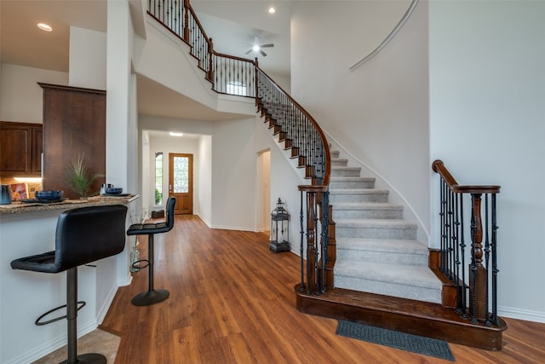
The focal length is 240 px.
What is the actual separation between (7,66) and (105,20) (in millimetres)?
3033

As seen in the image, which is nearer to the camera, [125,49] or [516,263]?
[516,263]

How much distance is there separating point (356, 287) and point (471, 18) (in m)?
2.73

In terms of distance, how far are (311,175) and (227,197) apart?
318cm

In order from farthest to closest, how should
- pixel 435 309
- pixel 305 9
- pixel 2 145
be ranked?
pixel 305 9 → pixel 2 145 → pixel 435 309

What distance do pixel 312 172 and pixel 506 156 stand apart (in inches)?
80.4

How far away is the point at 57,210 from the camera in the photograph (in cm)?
171

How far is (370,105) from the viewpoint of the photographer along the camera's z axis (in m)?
3.60

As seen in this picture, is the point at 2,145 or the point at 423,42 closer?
the point at 423,42

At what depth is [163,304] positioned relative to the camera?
243 cm

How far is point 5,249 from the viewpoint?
1.47 m

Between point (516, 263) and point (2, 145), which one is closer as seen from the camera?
point (516, 263)

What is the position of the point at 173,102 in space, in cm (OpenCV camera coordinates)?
(-189, -151, 466)

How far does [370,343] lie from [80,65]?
427 centimetres

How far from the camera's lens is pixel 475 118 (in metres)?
2.27

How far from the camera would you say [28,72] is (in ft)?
14.6

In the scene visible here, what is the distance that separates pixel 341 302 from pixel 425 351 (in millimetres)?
647

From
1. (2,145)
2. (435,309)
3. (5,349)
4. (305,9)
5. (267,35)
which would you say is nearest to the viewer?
(5,349)

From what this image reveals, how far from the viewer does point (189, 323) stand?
2.11m

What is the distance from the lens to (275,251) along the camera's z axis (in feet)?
13.8

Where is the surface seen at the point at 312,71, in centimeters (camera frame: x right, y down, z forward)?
(86, -235, 519)

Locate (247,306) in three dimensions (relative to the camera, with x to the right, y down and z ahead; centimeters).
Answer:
(-25, 121, 239)

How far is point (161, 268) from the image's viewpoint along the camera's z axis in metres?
3.47
